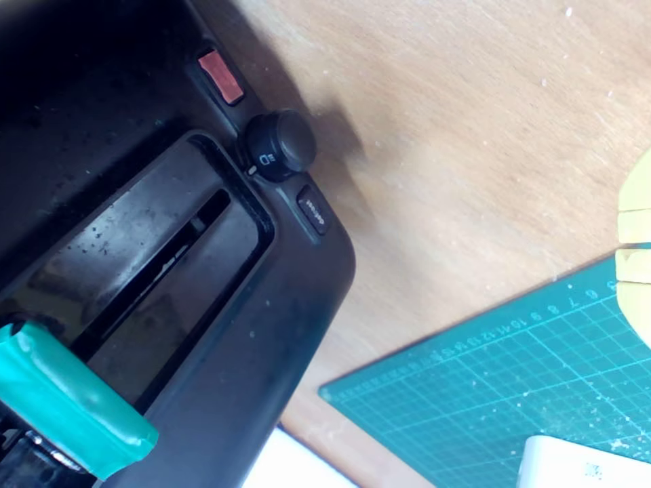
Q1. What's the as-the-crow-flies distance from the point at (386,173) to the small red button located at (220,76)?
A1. approx 12.1 centimeters

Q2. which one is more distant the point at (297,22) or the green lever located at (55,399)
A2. The point at (297,22).

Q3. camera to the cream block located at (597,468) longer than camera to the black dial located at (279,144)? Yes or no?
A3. Yes

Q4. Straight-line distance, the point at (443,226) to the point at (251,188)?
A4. I get 13.9 centimeters.

